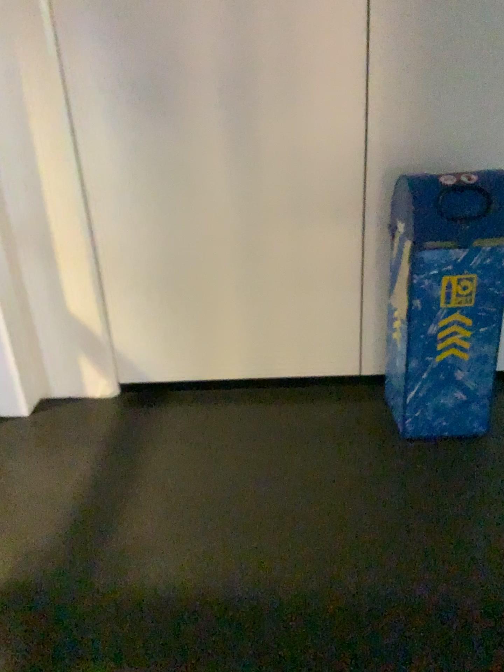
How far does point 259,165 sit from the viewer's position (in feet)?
8.01

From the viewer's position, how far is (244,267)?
2637 mm

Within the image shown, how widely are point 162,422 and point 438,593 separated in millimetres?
1452

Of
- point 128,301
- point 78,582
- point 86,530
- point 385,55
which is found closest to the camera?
point 78,582

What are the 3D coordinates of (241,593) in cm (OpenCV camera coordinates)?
(-3, 83, 177)

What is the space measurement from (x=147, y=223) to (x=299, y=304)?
2.65 feet

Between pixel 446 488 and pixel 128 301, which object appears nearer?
pixel 446 488

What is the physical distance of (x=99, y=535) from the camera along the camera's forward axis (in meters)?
2.03

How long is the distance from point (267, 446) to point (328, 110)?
1458mm

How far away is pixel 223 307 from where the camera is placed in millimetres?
2723

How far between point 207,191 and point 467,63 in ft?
3.86

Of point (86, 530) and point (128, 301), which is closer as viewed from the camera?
point (86, 530)

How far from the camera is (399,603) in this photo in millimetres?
1704

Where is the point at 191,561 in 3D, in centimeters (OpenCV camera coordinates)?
(-20, 79, 190)

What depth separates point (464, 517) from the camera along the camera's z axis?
6.61 feet

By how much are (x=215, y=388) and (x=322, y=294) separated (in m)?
0.75

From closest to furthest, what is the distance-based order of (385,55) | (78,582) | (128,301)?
(78,582)
(385,55)
(128,301)

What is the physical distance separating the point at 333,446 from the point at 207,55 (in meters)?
1.71

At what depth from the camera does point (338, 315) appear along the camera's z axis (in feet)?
8.94

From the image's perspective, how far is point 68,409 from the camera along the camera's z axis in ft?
9.43

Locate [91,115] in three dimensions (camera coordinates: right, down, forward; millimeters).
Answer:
(-675, -905, 2391)

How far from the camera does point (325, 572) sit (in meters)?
1.83
